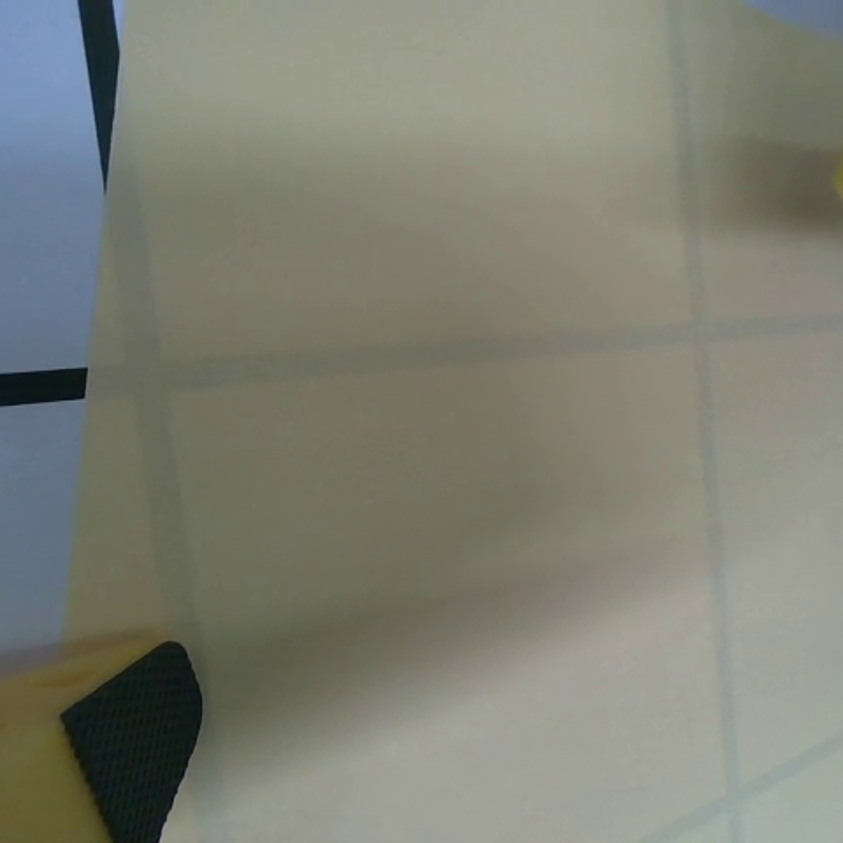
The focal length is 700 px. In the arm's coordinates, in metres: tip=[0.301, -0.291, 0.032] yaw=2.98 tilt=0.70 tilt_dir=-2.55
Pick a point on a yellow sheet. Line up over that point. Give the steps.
Yellow sheet: at (520, 438)
Going straight down, the gripper lands at: (447, 632)
Gap right in the picture: about 0.013 m
Gap up in the picture: about 0.032 m
Picture right, in the arm's axes = (cos(yaw), sin(yaw)) = (cos(2.98), sin(2.98)) = (-0.987, 0.161)
Picture up, in the arm's axes = (-sin(yaw), cos(yaw)) = (-0.161, -0.987)
Move = gap right * picture right + gap up * picture up = 0.013 * (-0.987, 0.161) + 0.032 * (-0.161, -0.987) = (-0.018, -0.029) m
Target = tip + move = (0.301, -0.291) + (-0.018, -0.029) = (0.283, -0.320) m
Distance to move = sqrt((-0.018)^2 + (-0.029)^2) = 0.034 m
Lined up before the move (within 0.02 m)? 0.034 >= 0.02, so no
